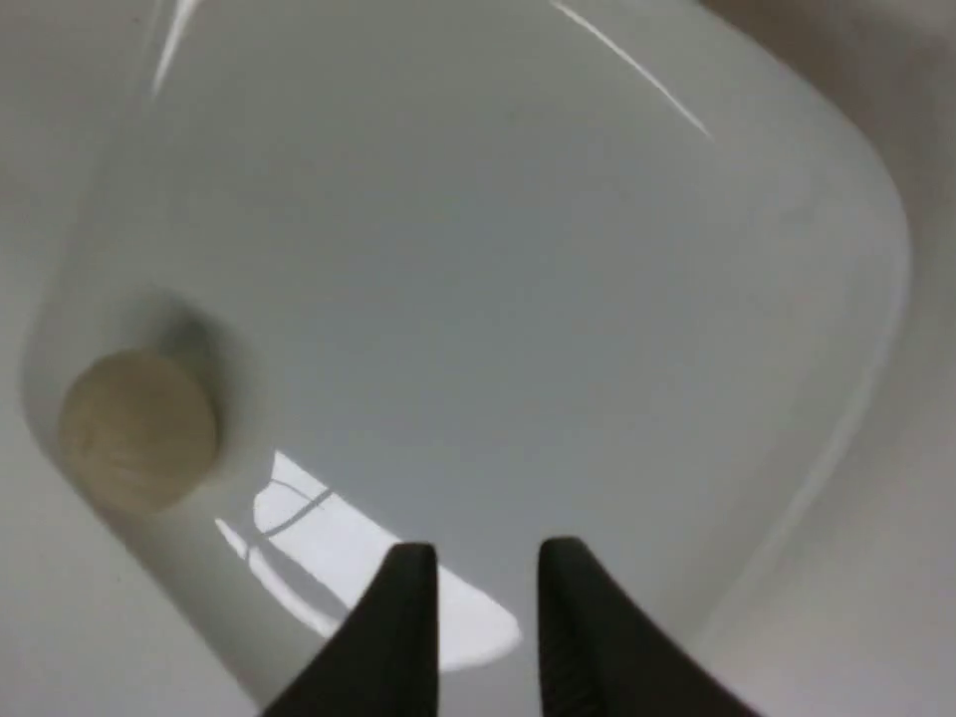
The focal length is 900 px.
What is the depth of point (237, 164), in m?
0.308
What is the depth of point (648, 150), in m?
0.241
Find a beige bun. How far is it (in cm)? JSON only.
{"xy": [137, 428], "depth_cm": 32.8}
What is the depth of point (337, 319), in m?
0.311
